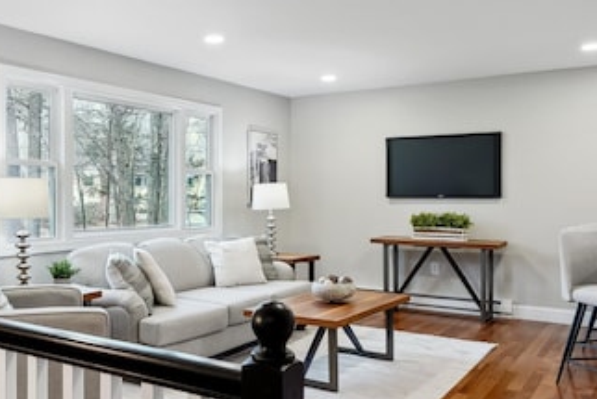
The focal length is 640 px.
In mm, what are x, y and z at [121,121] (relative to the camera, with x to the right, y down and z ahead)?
(-1490, -655, 5183)

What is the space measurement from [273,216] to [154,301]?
273 cm

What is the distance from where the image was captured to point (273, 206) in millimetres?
6246

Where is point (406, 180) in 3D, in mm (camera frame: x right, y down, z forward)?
(1103, -194, 6874)

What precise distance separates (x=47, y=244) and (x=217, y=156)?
2250 millimetres

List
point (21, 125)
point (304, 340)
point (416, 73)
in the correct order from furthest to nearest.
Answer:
point (416, 73) > point (304, 340) > point (21, 125)

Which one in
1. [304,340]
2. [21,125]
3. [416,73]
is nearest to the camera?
[21,125]

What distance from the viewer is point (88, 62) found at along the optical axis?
4.75 meters

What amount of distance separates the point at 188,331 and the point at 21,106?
78.1 inches

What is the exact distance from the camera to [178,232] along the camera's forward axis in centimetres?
576

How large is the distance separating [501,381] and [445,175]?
2770 mm

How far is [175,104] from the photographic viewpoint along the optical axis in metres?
5.69

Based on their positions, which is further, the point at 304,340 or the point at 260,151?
the point at 260,151

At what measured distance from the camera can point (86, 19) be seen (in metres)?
3.99

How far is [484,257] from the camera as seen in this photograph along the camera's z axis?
6.31 meters

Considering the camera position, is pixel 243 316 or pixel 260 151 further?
pixel 260 151

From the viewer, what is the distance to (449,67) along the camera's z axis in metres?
6.01

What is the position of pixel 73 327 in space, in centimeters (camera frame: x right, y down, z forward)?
(-88, 50, 239)

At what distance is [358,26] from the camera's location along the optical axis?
448 centimetres

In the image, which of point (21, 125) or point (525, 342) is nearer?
point (21, 125)

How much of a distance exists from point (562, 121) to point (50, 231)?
184 inches

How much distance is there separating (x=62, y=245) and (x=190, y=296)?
3.35 feet

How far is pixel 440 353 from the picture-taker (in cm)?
498
